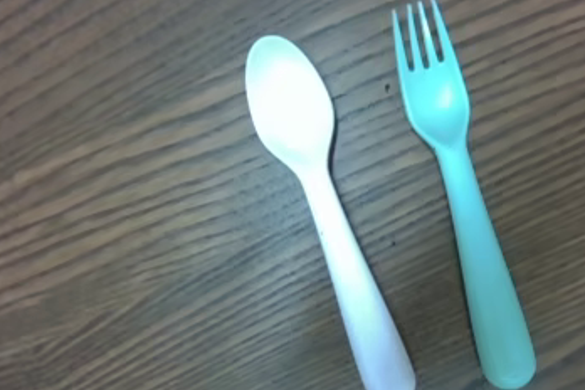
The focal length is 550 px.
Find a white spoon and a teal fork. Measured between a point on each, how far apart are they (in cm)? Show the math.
White spoon: at (291, 103), depth ≈ 21.9 cm
Teal fork: at (432, 83), depth ≈ 21.7 cm
Offset in the image plane ≈ 5.7 cm
Depth offset = 21.9 − 21.7 = 0.2 cm
Straight-line distance = √(offset in the image plane² + depth offset²) = √(5.7² + 0.2²) = 5.7 cm
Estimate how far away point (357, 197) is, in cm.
23.0
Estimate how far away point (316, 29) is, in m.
0.225
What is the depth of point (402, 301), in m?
0.233
